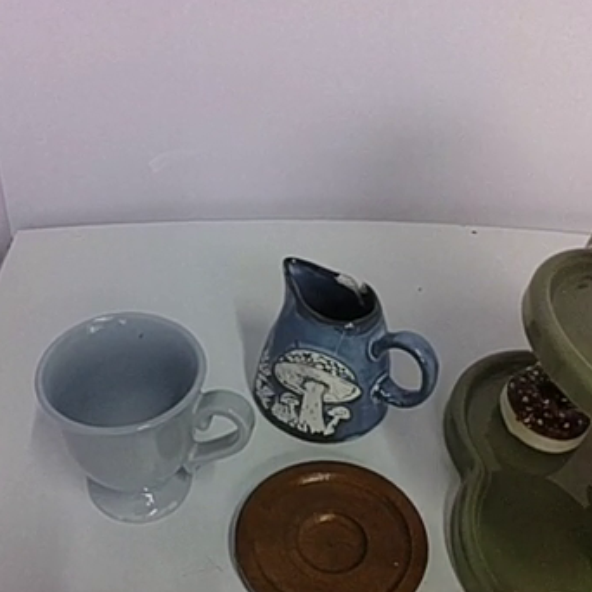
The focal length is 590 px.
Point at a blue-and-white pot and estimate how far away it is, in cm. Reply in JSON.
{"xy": [322, 353], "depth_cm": 35.2}
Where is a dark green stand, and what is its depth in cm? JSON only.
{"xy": [478, 553], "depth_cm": 32.2}
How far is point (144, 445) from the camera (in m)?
0.274
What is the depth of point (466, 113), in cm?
54.0
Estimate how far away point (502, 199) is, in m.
0.620
